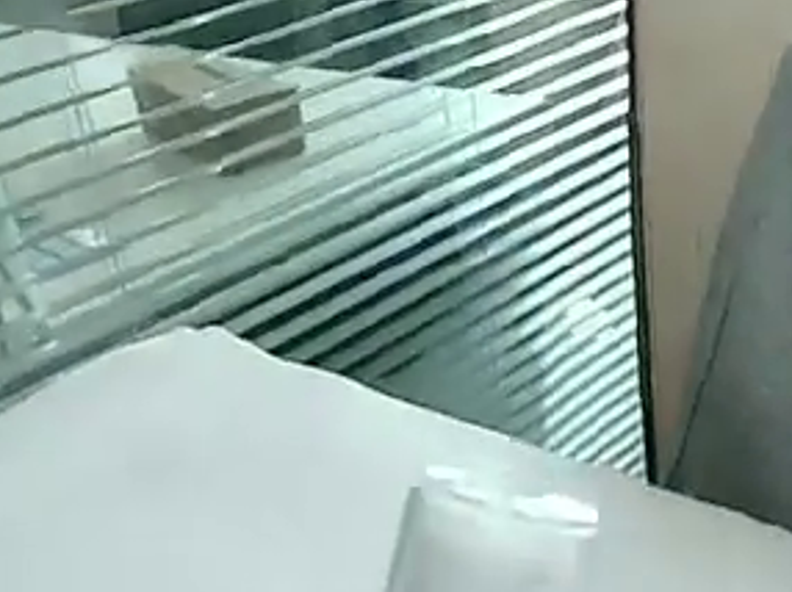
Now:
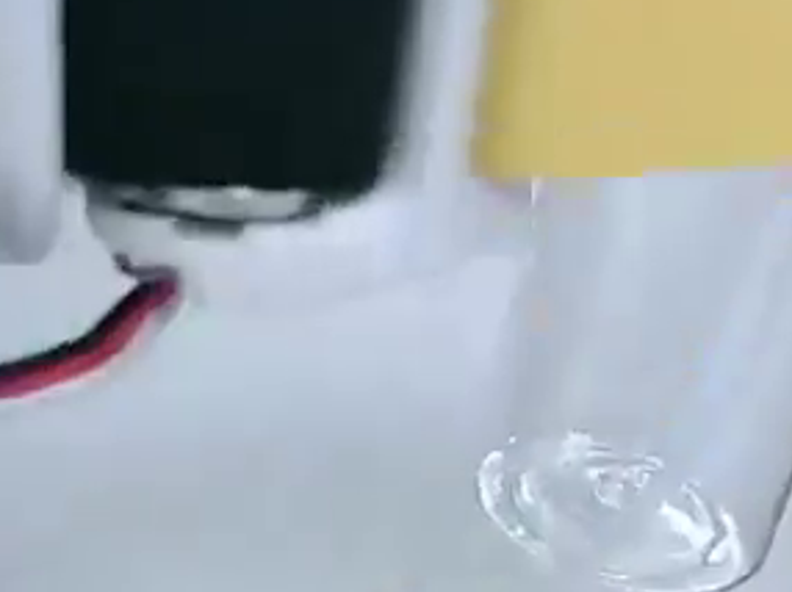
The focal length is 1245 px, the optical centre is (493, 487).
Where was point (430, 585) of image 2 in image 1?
out of view
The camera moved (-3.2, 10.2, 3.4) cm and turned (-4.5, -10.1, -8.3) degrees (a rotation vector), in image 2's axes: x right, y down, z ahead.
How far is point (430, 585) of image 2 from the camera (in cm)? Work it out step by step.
Match in image 1: out of view, so can't triangulate
Estimated depth ≈ 37.2 cm
